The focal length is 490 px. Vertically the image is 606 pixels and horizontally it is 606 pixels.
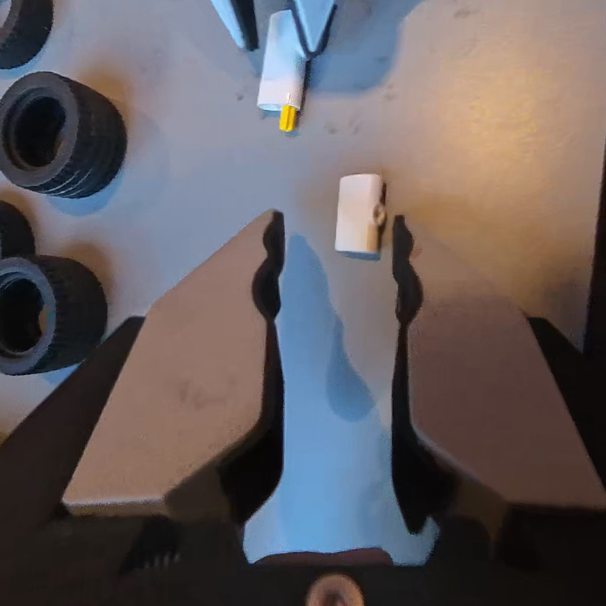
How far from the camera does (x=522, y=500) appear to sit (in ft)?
0.21

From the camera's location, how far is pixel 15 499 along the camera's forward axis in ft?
0.23

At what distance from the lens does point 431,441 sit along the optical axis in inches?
2.79

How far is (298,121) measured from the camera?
0.16 metres

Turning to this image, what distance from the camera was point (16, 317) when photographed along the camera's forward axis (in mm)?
201

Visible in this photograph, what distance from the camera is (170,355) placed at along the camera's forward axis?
0.290ft

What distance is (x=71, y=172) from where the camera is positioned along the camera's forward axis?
17.8cm

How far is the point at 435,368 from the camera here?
83mm
